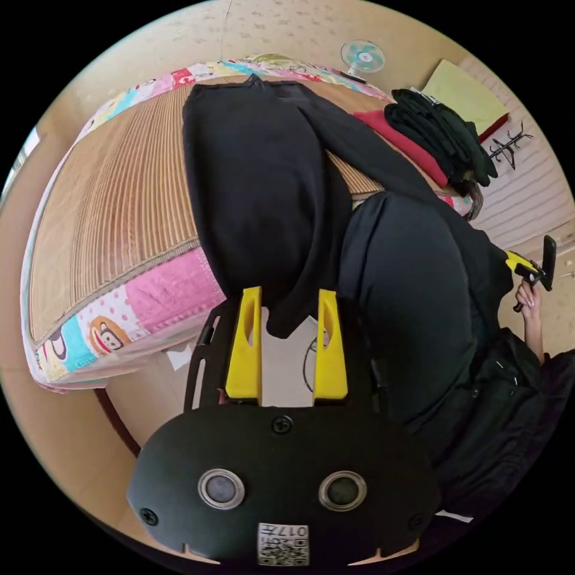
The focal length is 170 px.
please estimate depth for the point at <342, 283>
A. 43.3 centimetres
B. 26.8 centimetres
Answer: B. 26.8 centimetres
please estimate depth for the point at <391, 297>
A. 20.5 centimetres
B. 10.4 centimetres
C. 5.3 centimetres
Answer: A. 20.5 centimetres
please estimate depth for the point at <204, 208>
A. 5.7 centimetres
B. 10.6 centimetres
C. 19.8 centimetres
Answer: C. 19.8 centimetres
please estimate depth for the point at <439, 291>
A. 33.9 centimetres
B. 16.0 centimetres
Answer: B. 16.0 centimetres
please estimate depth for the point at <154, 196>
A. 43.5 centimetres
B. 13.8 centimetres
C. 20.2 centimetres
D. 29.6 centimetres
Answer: C. 20.2 centimetres
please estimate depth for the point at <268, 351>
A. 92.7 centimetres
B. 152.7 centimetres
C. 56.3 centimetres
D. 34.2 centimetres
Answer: A. 92.7 centimetres
